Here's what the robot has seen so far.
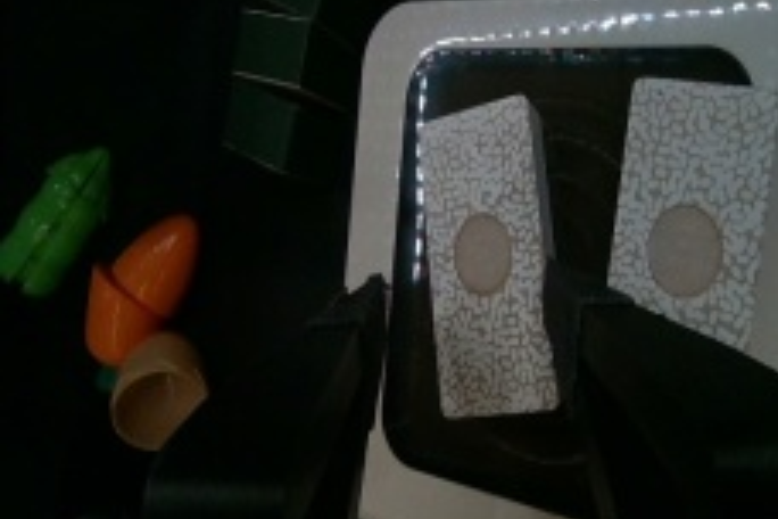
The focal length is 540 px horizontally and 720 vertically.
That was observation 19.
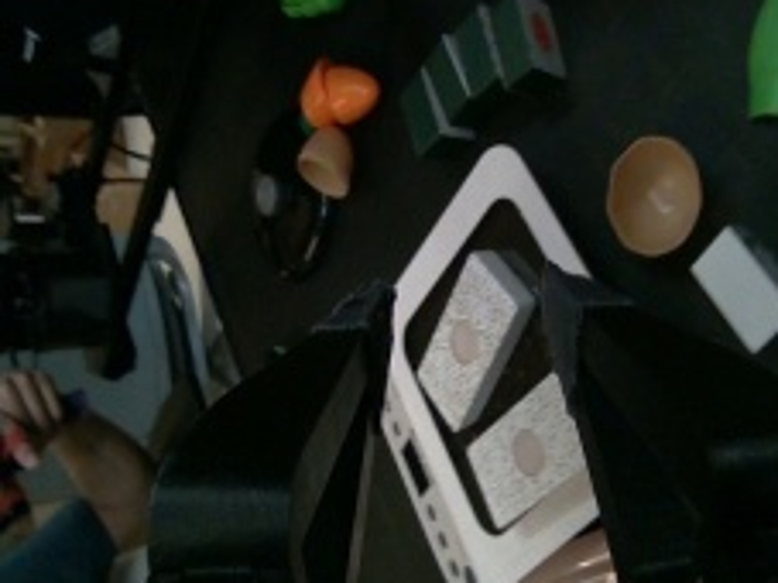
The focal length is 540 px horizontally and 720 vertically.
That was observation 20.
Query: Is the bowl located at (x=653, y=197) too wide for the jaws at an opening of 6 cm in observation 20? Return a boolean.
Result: false
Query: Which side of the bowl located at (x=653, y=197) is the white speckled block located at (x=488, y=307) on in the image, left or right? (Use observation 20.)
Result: left
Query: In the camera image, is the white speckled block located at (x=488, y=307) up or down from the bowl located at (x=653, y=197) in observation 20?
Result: down
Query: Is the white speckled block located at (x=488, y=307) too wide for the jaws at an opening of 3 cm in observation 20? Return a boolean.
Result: true
